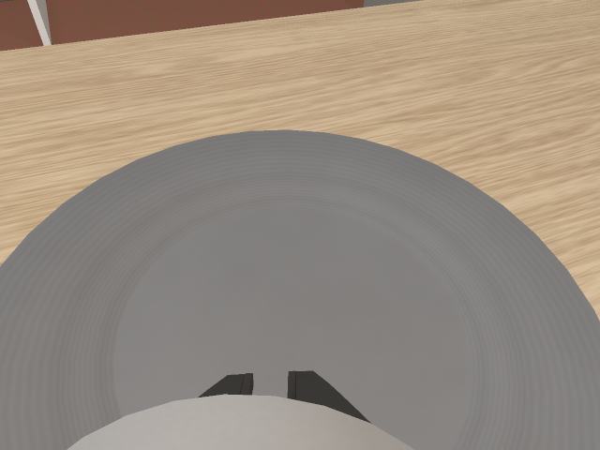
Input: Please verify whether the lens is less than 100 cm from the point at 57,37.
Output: No.
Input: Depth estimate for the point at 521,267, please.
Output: 21.7 cm.
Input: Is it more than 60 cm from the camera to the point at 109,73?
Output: No.
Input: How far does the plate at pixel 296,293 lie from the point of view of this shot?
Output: 21.1 cm.
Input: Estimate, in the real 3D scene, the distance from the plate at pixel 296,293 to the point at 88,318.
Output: 8.9 cm.
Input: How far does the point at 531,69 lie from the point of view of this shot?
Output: 38.4 cm.
